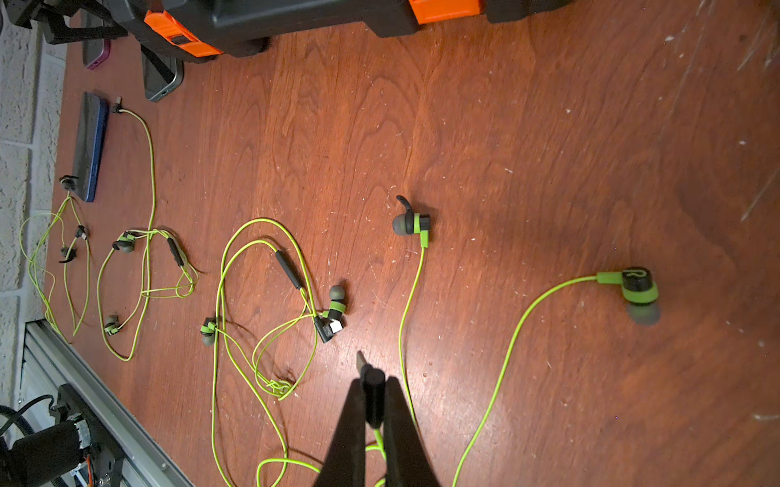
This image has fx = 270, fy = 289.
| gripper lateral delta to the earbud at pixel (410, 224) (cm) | 2.0 right |
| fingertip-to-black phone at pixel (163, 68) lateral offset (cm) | 24.7 left |
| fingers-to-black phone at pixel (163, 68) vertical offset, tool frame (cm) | 11.1 up |
